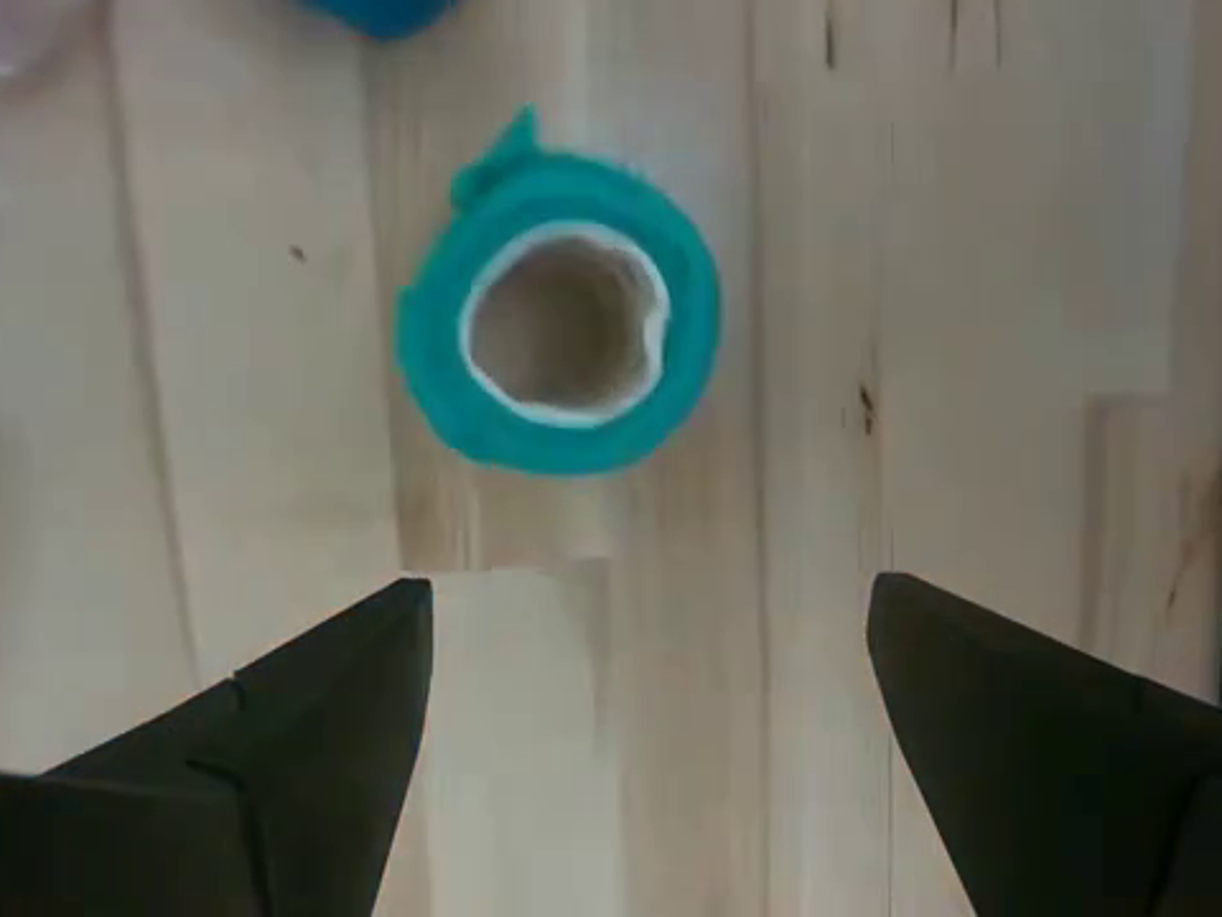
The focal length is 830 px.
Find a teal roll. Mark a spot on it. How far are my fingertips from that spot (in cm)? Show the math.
Where the fingertips would meet: pixel (657, 603), depth ~ 10.9 cm
Teal roll: pixel (530, 187), depth ~ 11.1 cm
Forward = object depth - fingertip depth = 11.1 - 10.9 = 0.2 cm
Right of the fingertips ~ -1.7 cm
Down from the fingertips ~ -5.5 cm
Distance = sqrt(forward**2 + right**2 + down**2) = sqrt(0.2**2 + (-1.7)**2 + (-5.5)**2) = 5.8 cm
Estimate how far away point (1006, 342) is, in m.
0.181
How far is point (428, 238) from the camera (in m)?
0.162
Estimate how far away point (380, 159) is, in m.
0.158
